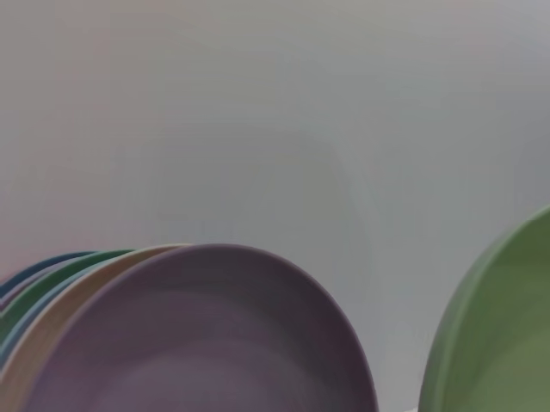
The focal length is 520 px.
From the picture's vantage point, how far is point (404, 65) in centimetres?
52.8

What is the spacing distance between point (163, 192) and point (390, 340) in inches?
9.99

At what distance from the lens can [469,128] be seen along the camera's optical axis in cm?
55.2

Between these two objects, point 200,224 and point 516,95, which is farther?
point 516,95

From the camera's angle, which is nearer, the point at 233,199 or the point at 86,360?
the point at 86,360

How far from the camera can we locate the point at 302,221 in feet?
1.578

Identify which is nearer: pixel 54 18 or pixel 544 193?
pixel 54 18

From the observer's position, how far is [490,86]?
1.850 feet

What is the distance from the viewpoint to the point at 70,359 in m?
0.223

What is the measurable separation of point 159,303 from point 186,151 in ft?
0.718

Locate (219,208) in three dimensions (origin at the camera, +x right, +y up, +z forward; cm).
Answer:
(-4.8, -0.2, 45.3)

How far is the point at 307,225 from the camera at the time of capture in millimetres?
482

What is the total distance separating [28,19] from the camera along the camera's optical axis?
399mm

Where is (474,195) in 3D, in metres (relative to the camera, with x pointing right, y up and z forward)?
(0.207, 0.011, 0.550)

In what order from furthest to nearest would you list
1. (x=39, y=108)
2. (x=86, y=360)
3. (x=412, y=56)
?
1. (x=412, y=56)
2. (x=39, y=108)
3. (x=86, y=360)

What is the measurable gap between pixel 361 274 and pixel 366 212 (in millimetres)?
59

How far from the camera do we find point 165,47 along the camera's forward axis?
1.454ft

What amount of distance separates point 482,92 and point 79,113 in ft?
1.319

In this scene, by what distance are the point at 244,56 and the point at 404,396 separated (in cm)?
34.9

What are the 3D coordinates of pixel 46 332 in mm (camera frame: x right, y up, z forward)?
(-102, -57, 236)

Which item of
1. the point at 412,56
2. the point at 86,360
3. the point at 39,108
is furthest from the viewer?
the point at 412,56

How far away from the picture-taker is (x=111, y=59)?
42.5 centimetres

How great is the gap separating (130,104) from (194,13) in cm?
9.9
